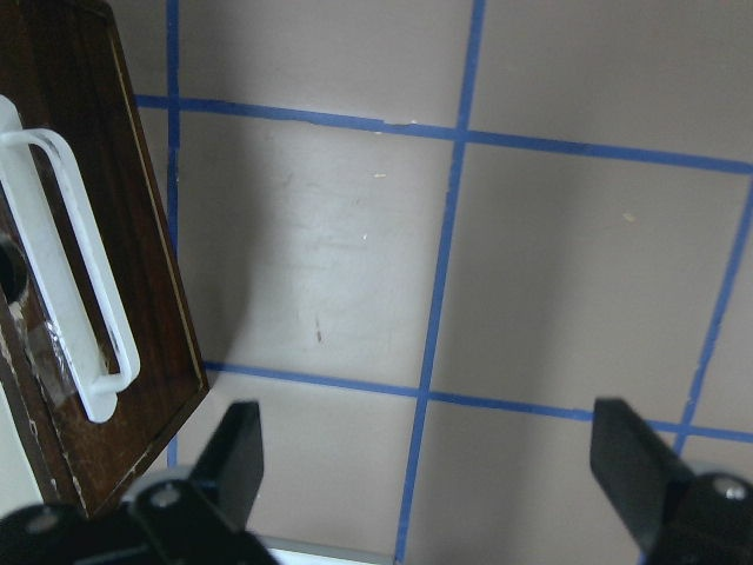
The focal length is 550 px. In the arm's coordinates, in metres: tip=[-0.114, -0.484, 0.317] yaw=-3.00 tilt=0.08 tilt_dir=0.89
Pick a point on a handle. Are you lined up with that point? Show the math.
Handle: pixel (98, 387)
Where the gripper would land: (429, 229)
Error right in the image ≈ -0.206 m
Error up in the image ≈ -0.072 m
Image right, in the arm's axes = (cos(yaw), sin(yaw)) = (cos(-3.00), sin(-3.00)) = (-0.990, -0.141)
Image up, in the arm's axes = (-sin(yaw), cos(yaw)) = (0.141, -0.990)
Move = error right × image right + error up × image up = -0.206 × (-0.990, -0.141) + (-0.072) × (0.141, -0.990) = (0.194, 0.100) m
Target = tip + move = (-0.114, -0.484) + (0.194, 0.100) = (0.080, -0.384) m
Length of the move = √(0.194² + 0.100²) = 0.218 m
Lined up (within 0.02 m)? 0.218 ≥ 0.02, so no
